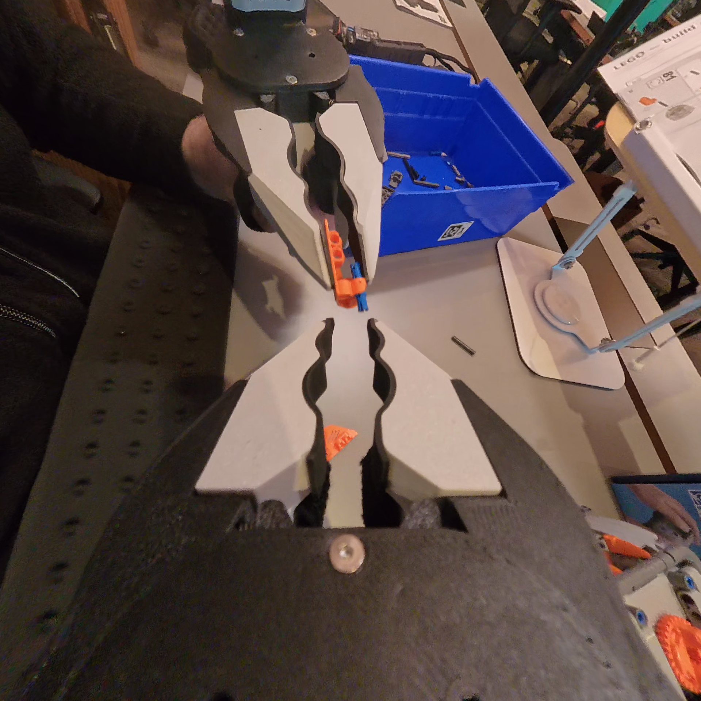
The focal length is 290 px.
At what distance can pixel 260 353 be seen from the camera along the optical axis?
0.886ft

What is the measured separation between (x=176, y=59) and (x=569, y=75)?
189.1 centimetres

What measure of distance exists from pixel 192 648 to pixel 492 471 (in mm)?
62

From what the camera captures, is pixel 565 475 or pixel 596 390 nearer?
pixel 565 475

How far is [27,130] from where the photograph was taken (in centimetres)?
24.9

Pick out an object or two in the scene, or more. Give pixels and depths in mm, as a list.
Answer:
- black perforated board [152, 303]: 239 mm
- beam [343, 288]: 136 mm
- blue bin [474, 212]: 343 mm
- loose black pin [463, 345]: 338 mm

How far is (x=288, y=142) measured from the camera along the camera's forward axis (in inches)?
5.71

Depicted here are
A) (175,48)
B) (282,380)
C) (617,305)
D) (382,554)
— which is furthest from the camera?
(175,48)

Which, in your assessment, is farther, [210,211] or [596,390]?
[596,390]

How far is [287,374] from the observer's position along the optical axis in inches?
3.76

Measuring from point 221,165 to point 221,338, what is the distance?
131 millimetres

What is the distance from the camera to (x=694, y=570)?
17.1 cm

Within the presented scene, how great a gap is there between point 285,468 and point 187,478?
21mm

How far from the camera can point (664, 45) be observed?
317mm

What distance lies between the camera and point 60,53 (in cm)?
22.5

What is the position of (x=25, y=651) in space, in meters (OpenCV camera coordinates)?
(-0.165, 0.153, 0.149)

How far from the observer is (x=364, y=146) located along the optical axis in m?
0.152

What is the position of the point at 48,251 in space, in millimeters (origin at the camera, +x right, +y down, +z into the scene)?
(-207, -68, 201)
